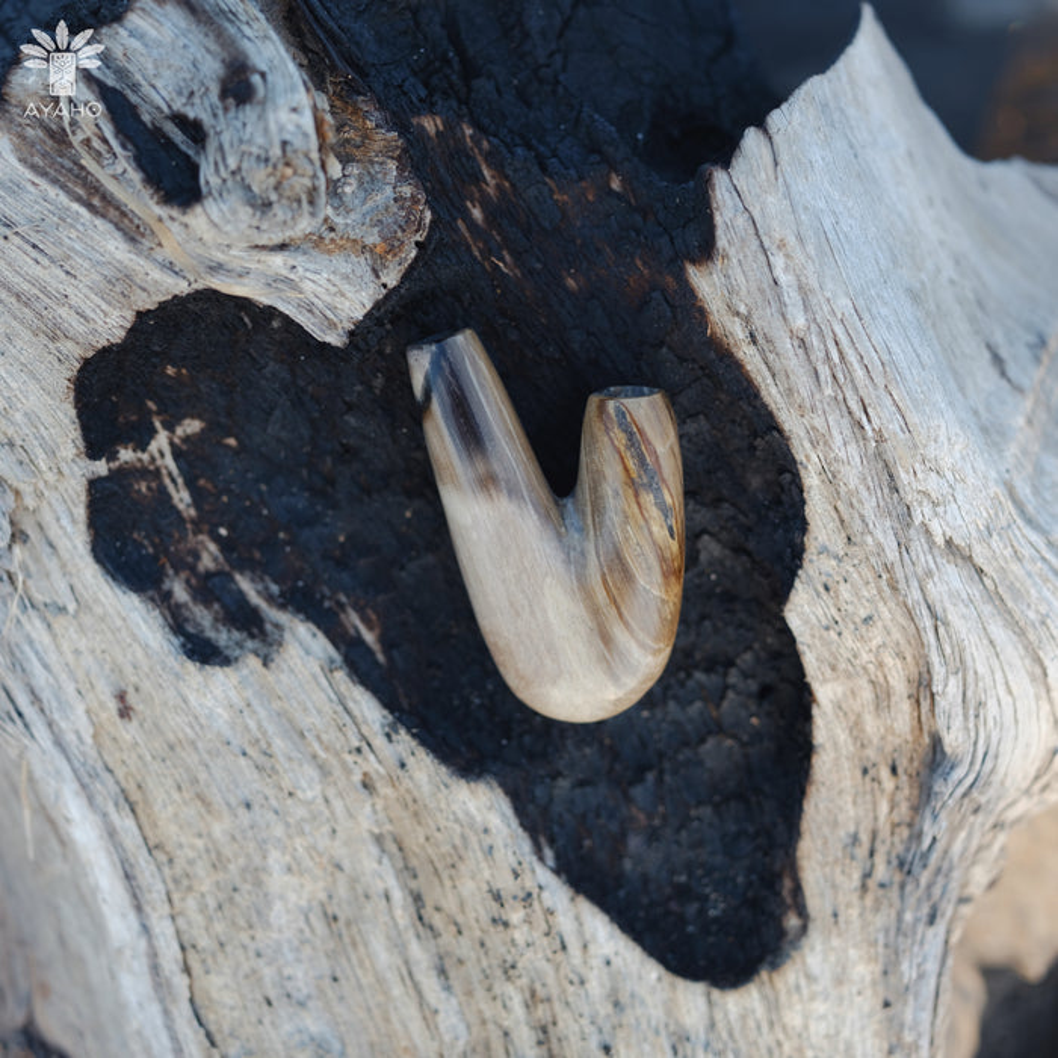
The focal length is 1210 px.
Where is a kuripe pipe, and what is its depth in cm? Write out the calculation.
Position in the image: (553, 549)
Edge pixels: (469, 331), (632, 703)
Apparent size = √((632 - 469)² + (703 - 331)²) = 406 px
True size ≈ 8.0 cm
Depth = focal length × true size / apparent size = 1210 × 8.0 / 406 = 23.8 cm
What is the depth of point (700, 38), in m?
0.271
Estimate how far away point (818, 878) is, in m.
0.261
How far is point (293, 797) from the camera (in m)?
0.261
